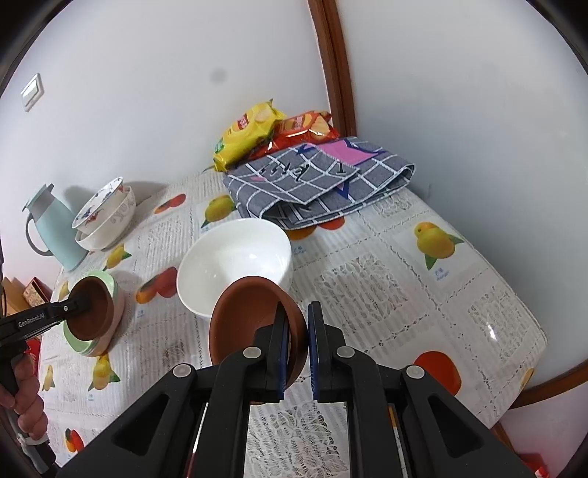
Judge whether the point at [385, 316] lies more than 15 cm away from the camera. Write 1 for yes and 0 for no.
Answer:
1
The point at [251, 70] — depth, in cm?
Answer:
Depth: 42.2 cm.
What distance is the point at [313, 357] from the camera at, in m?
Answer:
Depth: 0.077 m.
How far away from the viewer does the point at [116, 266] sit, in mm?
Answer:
Approximately 330 mm.
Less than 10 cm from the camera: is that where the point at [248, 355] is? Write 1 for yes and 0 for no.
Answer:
1
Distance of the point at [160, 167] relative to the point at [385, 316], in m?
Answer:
My estimate is 0.602 m.
